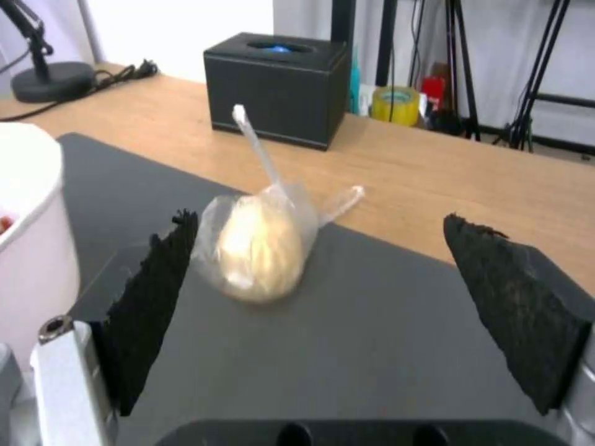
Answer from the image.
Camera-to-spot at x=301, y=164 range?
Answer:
Approximately 0.447 meters
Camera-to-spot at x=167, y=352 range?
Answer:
Approximately 0.240 meters
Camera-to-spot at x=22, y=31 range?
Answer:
Approximately 0.608 meters
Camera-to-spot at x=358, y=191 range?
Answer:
Approximately 0.389 meters
